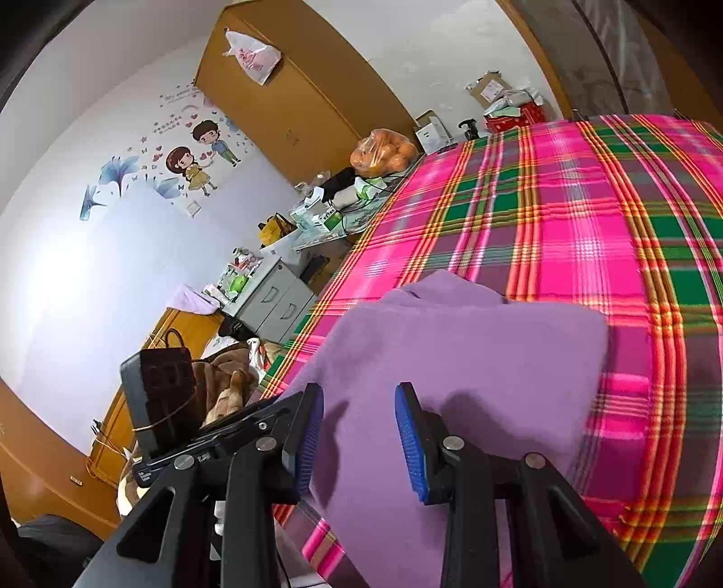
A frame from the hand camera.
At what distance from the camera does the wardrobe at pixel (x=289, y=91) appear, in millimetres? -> 1088 millimetres
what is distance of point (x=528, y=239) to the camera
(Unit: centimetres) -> 24 centimetres
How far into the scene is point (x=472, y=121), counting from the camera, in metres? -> 1.23 metres
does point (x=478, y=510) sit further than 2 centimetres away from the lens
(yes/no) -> yes
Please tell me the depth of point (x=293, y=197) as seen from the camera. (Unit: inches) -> 74 inches
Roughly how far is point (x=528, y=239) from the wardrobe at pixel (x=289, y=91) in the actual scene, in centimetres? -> 152 centimetres
